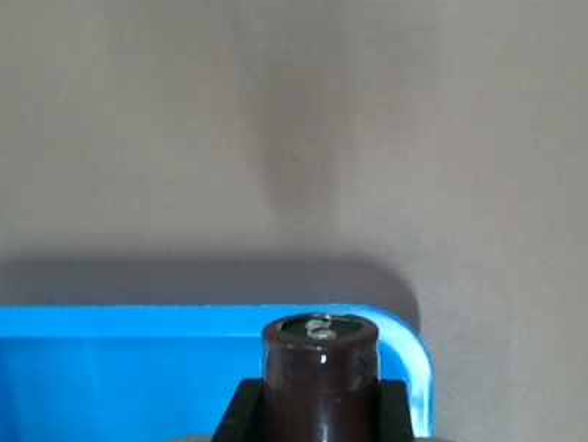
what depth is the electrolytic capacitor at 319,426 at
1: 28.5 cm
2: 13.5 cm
2
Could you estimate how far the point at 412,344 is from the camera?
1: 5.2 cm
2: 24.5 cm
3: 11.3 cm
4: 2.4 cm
2
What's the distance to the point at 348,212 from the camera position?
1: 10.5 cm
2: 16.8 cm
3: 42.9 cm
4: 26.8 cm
4
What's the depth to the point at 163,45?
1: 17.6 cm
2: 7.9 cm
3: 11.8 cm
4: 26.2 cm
4
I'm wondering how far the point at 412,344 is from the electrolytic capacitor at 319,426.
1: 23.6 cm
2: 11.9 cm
2
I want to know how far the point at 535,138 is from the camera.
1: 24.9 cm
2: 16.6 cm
1
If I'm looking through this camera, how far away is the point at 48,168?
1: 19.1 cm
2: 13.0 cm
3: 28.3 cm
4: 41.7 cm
3
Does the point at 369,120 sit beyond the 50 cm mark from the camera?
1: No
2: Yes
1
